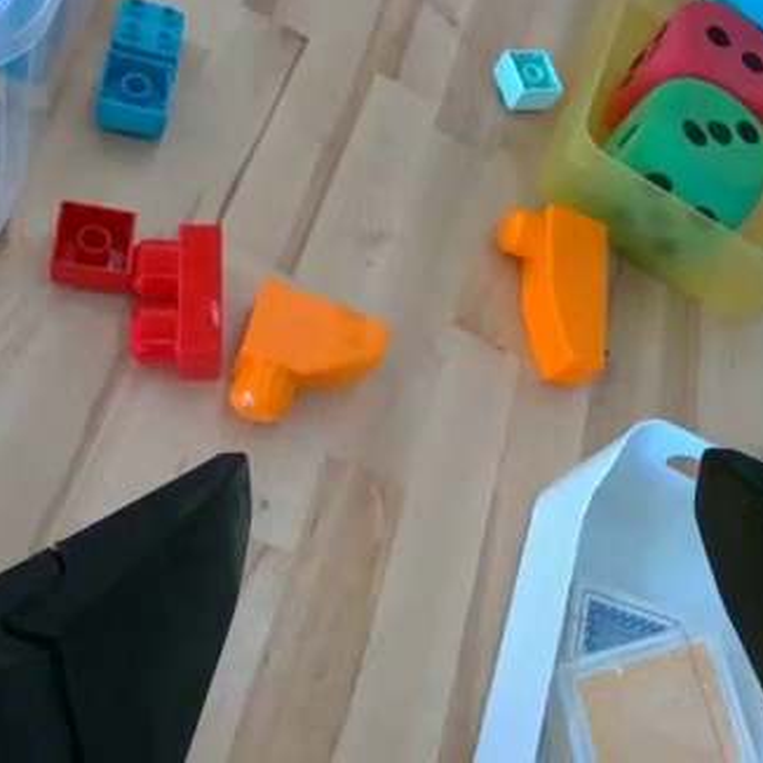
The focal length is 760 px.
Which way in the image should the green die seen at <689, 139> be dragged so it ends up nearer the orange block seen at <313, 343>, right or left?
left

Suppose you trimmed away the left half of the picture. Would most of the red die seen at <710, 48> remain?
yes

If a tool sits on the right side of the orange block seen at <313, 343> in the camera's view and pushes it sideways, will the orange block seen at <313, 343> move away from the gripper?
yes

